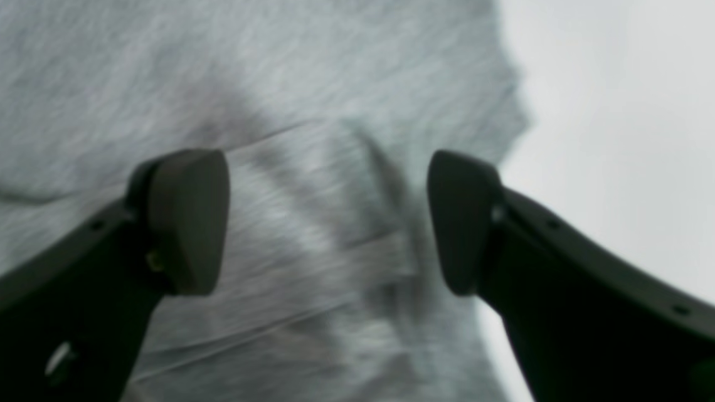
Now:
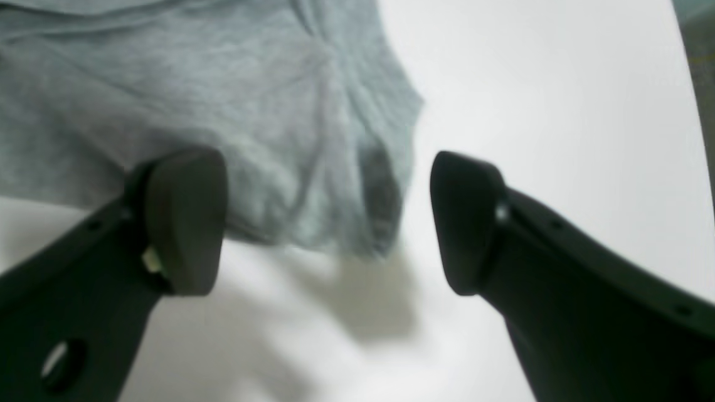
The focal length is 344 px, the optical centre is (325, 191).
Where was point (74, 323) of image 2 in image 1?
on the gripper
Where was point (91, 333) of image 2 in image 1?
on the gripper
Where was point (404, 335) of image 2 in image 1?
out of view
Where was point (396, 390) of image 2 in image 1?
out of view
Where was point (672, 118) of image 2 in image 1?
out of view
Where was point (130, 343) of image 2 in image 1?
on the gripper
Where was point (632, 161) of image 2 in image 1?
out of view
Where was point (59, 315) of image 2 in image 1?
on the gripper
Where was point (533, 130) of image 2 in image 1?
out of view
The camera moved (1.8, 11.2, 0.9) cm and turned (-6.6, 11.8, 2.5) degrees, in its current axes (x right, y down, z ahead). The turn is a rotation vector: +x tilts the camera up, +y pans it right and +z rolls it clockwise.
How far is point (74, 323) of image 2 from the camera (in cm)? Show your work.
Match in image 1: it moves with the camera, so can't triangulate
Estimated depth ≈ 5.9 cm
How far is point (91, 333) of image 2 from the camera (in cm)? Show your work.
Match in image 1: it moves with the camera, so can't triangulate
Estimated depth ≈ 6.3 cm
